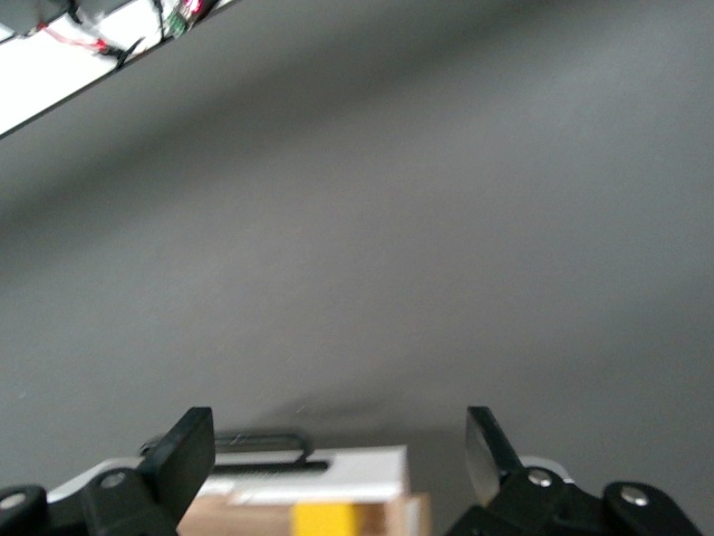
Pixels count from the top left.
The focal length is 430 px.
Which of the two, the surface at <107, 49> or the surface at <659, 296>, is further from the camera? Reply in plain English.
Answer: Of the pair the surface at <107, 49> and the surface at <659, 296>, the one farther out is the surface at <107, 49>.
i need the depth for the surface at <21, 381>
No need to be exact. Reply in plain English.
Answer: The surface at <21, 381> is at a depth of 58 centimetres.
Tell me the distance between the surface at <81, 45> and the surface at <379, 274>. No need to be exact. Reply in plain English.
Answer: In the real scene, the surface at <81, 45> and the surface at <379, 274> are separated by 50 centimetres, point to point.
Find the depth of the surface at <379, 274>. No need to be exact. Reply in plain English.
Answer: From the viewpoint of this photo, the surface at <379, 274> is 52 centimetres away.
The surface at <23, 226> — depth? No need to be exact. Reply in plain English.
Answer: The distance from the camera to the surface at <23, 226> is 58 centimetres.
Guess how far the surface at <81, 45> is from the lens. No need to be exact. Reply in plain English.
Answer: The surface at <81, 45> lies at roughly 57 centimetres from the camera.
